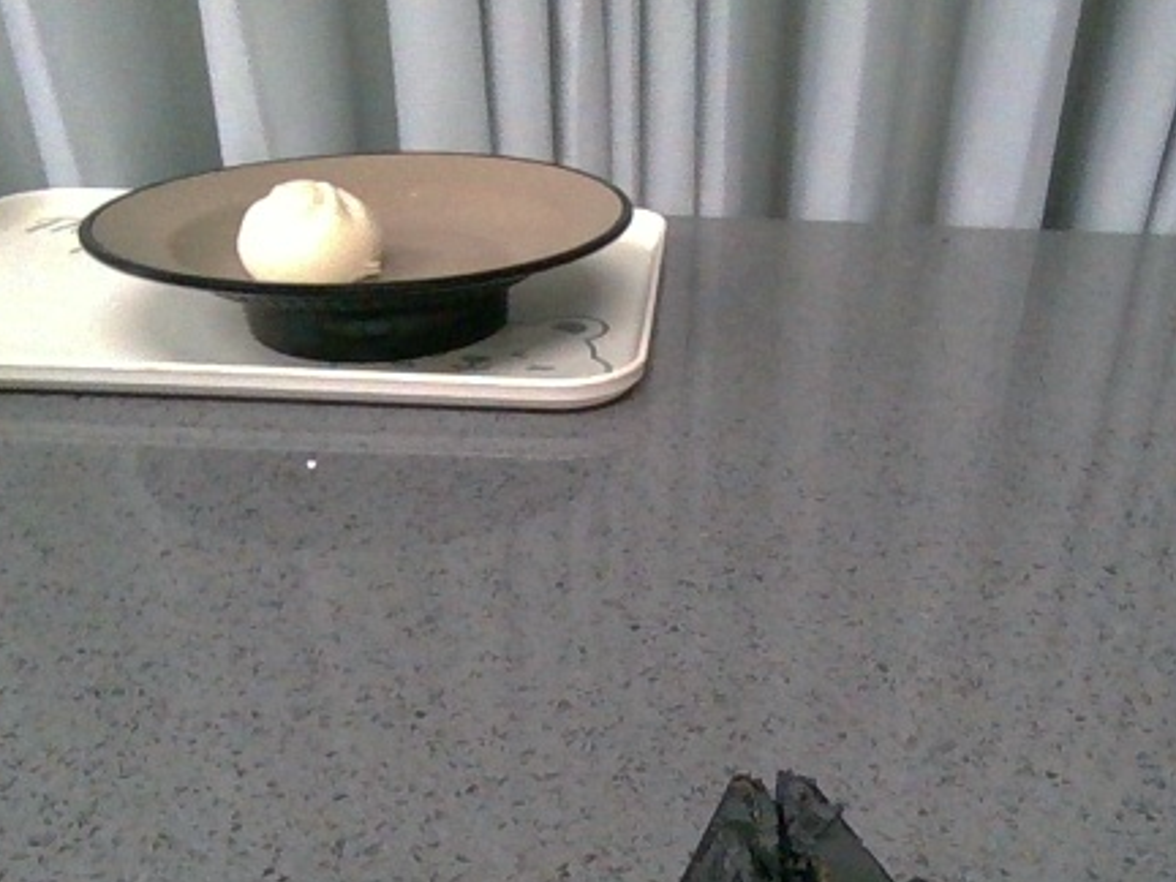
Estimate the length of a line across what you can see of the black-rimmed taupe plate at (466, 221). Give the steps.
Real size ≈ 17.5 cm
Edges: (119, 268), (598, 247)
Size in pixels = √((598 − 119)² + (268 − 247)²) = 479 px
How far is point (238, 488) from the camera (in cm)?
35.4
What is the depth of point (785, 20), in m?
0.637
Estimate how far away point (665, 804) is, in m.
0.233
